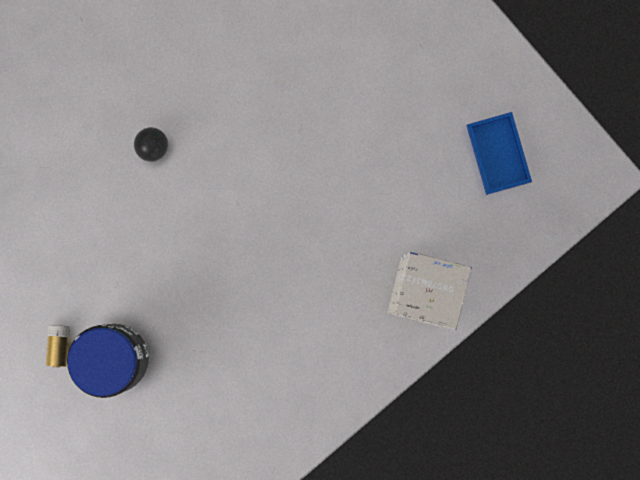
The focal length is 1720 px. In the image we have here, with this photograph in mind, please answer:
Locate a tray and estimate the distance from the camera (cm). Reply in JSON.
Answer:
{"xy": [499, 153], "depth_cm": 214.1}

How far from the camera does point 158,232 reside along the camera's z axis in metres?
2.139

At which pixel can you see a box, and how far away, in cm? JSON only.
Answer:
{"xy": [429, 290], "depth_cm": 193.3}

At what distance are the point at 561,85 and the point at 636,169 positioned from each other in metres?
0.140

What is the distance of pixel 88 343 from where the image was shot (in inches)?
78.84

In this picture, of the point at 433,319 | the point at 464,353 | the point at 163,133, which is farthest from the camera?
the point at 464,353

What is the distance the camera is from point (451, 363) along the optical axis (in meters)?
2.892

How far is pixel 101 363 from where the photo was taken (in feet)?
6.567

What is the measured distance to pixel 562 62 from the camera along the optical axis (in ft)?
9.550

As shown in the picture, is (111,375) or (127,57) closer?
(111,375)

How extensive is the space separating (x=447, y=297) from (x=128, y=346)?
0.376 metres

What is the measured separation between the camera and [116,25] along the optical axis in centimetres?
214.8

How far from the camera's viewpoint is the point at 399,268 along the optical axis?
210.6cm

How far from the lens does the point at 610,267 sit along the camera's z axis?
289.9cm

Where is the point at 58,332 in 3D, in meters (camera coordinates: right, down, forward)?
(-0.320, 0.113, 2.108)

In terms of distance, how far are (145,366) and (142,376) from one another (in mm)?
18

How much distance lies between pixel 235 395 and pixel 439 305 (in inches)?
13.09

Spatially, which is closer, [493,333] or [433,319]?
[433,319]

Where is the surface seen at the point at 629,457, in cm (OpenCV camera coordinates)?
(51.8, 36.4, 288.7)
